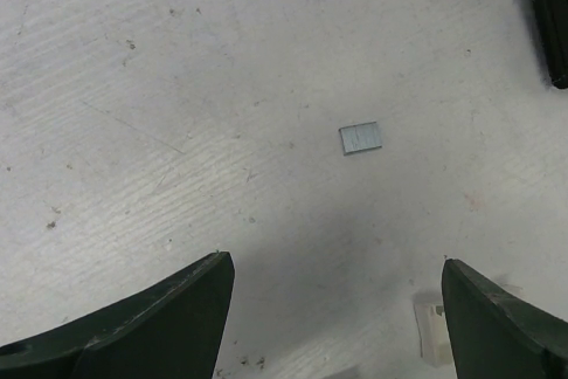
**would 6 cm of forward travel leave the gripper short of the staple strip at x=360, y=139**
yes

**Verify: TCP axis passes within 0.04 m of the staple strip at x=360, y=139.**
yes

